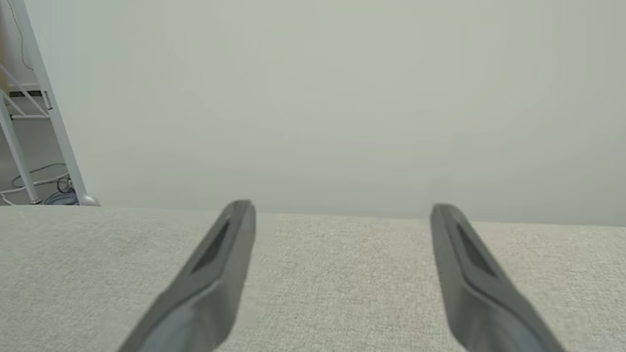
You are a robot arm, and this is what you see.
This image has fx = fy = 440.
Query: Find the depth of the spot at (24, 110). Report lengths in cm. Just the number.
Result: 278.2
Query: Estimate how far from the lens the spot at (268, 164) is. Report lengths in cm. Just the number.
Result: 75.6
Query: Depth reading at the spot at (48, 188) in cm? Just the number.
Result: 159.4
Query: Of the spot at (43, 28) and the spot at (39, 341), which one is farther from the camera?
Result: spot at (43, 28)
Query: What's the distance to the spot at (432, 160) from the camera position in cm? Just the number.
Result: 67.4
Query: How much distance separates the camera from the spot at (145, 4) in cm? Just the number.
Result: 68.7
